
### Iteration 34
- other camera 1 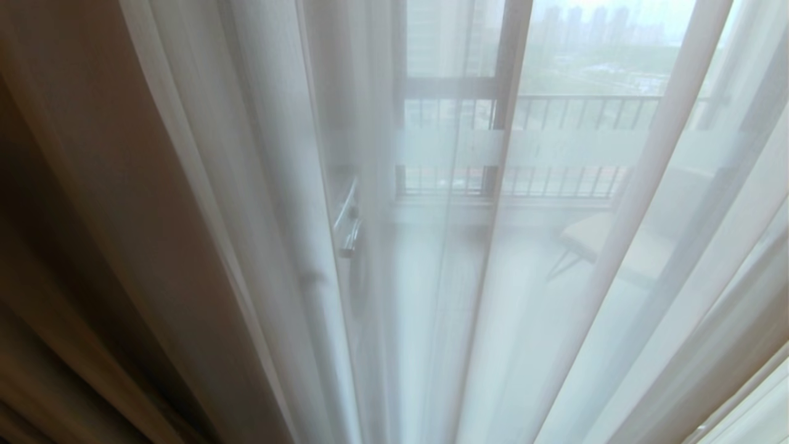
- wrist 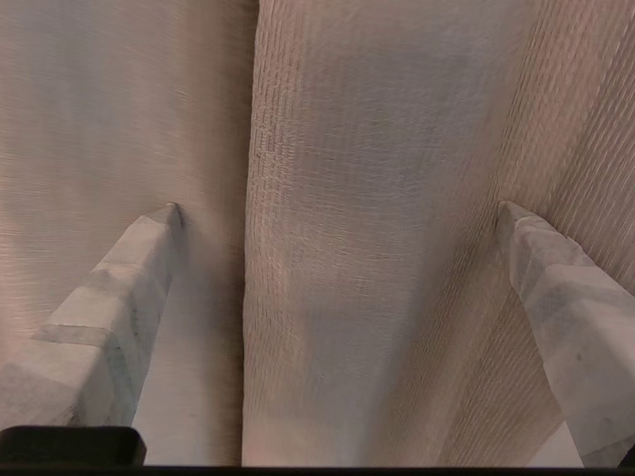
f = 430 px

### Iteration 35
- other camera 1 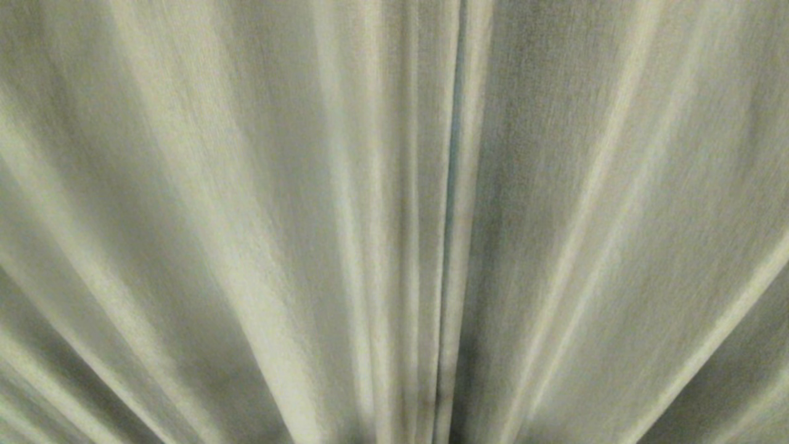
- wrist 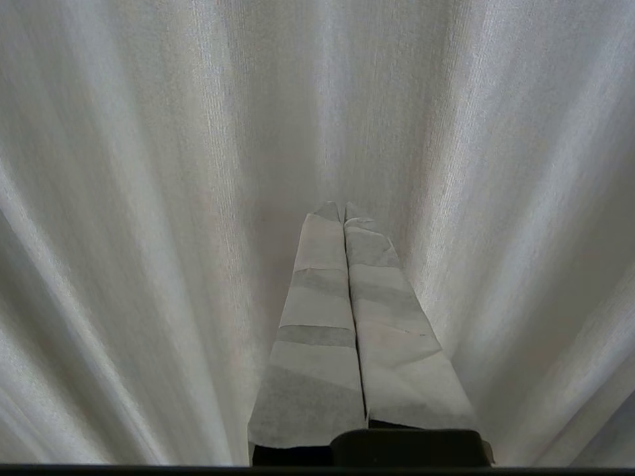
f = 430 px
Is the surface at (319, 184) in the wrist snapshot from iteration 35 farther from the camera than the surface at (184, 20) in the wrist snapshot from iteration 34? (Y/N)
Y
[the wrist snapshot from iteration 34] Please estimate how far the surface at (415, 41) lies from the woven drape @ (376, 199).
119 millimetres
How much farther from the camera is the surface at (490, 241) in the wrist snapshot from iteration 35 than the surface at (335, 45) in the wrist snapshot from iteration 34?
314 millimetres
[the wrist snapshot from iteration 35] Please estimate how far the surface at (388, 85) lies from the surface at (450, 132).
93 millimetres
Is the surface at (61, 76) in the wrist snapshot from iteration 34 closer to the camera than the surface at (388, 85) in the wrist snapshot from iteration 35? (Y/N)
Y
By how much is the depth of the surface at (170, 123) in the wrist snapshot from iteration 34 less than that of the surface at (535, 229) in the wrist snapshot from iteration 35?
241 millimetres
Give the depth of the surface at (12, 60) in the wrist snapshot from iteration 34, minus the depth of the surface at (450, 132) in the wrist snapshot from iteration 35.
-198 millimetres
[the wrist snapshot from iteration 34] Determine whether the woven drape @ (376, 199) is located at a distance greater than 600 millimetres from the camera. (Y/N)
N
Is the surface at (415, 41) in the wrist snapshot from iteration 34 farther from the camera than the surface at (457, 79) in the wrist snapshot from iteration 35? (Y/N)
N
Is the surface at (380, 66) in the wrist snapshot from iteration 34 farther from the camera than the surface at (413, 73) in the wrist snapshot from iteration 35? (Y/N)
N
